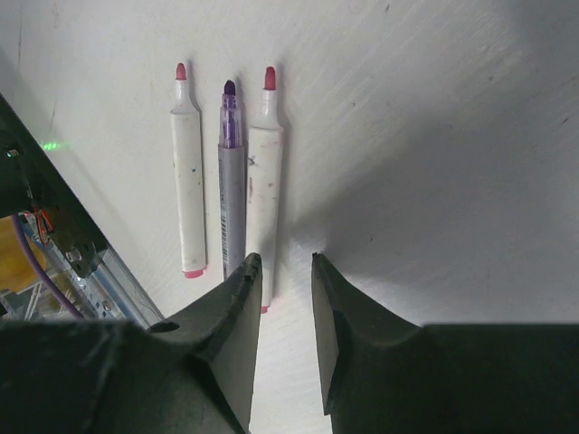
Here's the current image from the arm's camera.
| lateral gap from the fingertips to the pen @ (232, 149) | left by 22 millimetres |
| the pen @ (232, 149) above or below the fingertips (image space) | above |
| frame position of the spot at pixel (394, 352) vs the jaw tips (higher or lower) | lower |
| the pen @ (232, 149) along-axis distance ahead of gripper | 30 millimetres |
